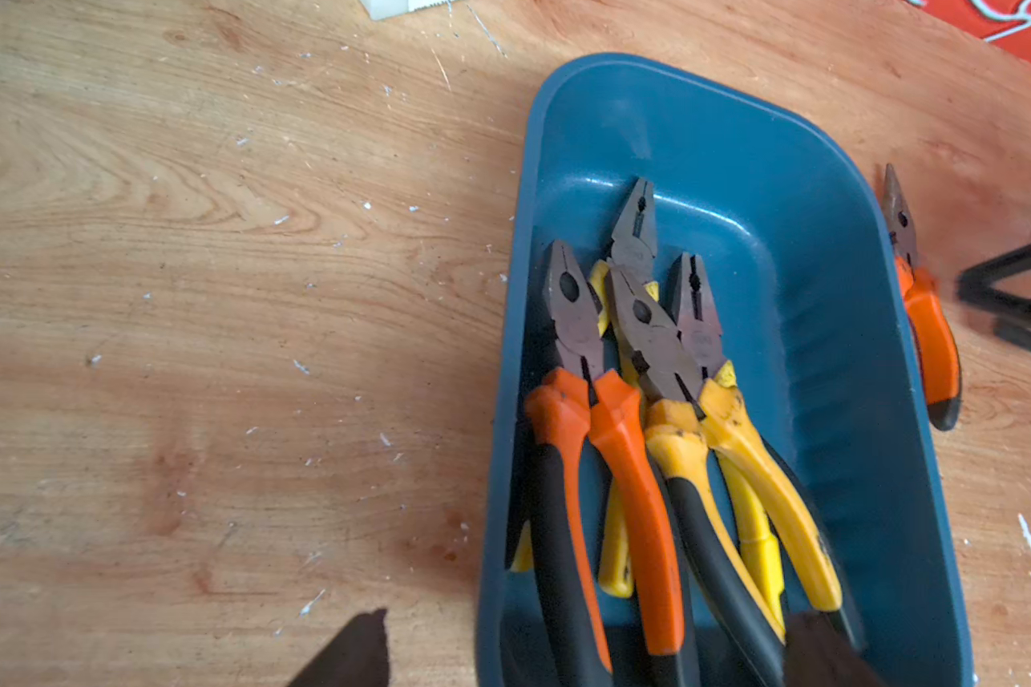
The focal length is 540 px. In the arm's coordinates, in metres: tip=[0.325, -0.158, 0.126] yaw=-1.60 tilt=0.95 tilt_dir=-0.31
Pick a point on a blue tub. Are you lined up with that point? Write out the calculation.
Blue tub: pixel (765, 201)
Where the gripper would land if it went straight down: (467, 616)
Offset right in the image ≈ 0.130 m
Offset up in the image ≈ 0.176 m
Image right, in the arm's axes = (cos(yaw), sin(yaw)) = (cos(-1.60), sin(-1.60)) = (-0.029, -1.000)
Image up, in the arm's axes = (-sin(yaw), cos(yaw)) = (1.000, -0.029)
Move = offset right * image right + offset up * image up = 0.130 * (-0.029, -1.000) + 0.176 * (1.000, -0.029) = (0.172, -0.135) m
New position = tip + move = (0.325, -0.158) + (0.172, -0.135) = (0.497, -0.293) m
Length of the move = sqrt(0.172^2 + (-0.135)^2) = 0.219 m
Lined up (within 0.02 m)? 0.219 >= 0.02, so no
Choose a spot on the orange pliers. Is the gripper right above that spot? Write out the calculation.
Orange pliers: pixel (931, 329)
Where the gripper would land if it went straight down: (467, 616)
Offset right in the image ≈ 0.246 m
Offset up in the image ≈ 0.134 m
Image right, in the arm's axes = (cos(yaw), sin(yaw)) = (cos(-1.60), sin(-1.60)) = (-0.029, -1.000)
Image up, in the arm's axes = (-sin(yaw), cos(yaw)) = (1.000, -0.029)
Move = offset right * image right + offset up * image up = 0.246 * (-0.029, -1.000) + 0.134 * (1.000, -0.029) = (0.127, -0.250) m
New position = tip + move = (0.325, -0.158) + (0.127, -0.250) = (0.452, -0.408) m
Length of the move = sqrt(0.127^2 + (-0.250)^2) = 0.280 m
Lined up (within 0.02 m)? 0.280 >= 0.02, so no
